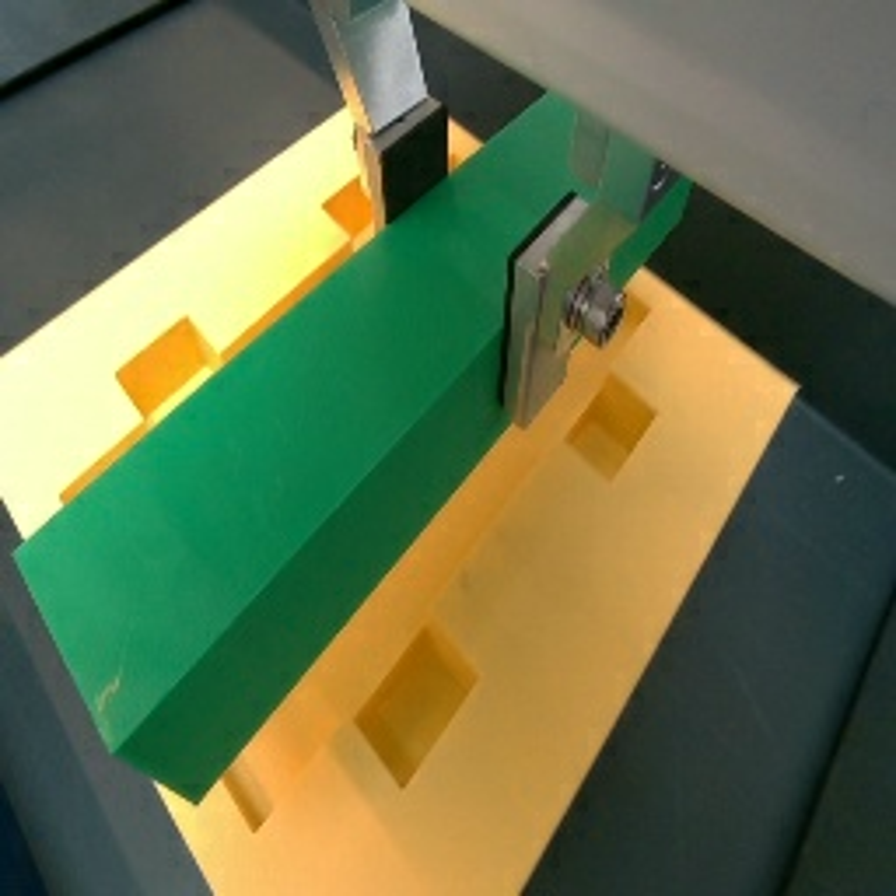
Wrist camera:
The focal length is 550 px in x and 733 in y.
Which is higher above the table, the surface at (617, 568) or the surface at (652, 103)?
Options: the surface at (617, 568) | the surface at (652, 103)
the surface at (652, 103)
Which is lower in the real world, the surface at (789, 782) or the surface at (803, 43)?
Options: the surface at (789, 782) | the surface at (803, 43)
the surface at (789, 782)
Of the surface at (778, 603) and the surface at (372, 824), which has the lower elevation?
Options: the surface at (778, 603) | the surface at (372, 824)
the surface at (778, 603)
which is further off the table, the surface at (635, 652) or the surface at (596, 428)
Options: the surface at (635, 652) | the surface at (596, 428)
the surface at (635, 652)
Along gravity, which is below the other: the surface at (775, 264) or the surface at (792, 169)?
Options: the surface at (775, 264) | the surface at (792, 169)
the surface at (775, 264)
